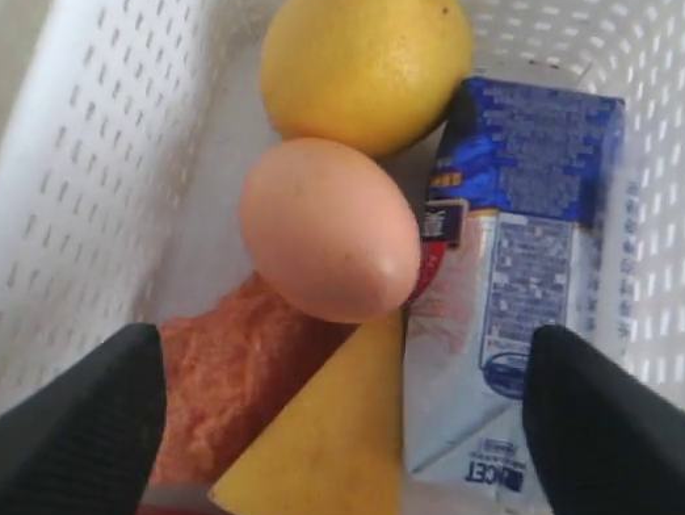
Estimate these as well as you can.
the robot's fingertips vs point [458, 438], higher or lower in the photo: higher
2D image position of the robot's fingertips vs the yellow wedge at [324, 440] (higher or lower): higher
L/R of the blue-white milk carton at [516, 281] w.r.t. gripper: right
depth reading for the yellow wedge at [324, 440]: 0.162 m
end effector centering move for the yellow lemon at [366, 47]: 0.006 m to the right; 0.049 m up
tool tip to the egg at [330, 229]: 0.047 m
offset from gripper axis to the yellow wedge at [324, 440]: 0.006 m to the left; 0.041 m down
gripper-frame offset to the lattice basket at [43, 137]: 0.064 m to the left; 0.036 m up; 0.032 m forward
